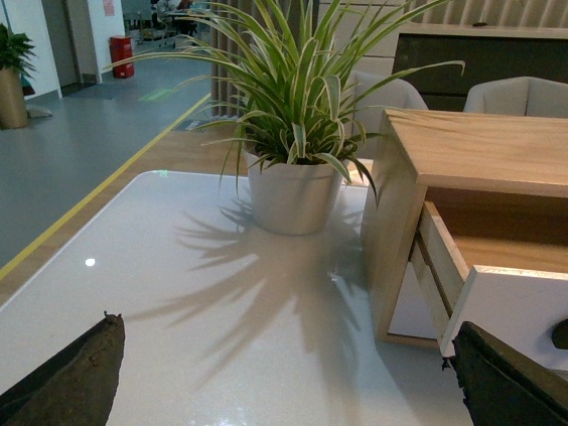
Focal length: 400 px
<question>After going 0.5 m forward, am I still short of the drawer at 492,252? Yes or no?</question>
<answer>No.</answer>
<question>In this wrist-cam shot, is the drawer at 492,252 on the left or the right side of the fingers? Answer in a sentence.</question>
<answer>From the hand's current position, the drawer at 492,252 is to the right.</answer>
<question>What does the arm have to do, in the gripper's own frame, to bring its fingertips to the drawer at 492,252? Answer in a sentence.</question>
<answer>In the end effector's own frame, reaching the drawer at 492,252 takes a move of 0.229 m to the right, 0.129 m down and 0.256 m forward.</answer>
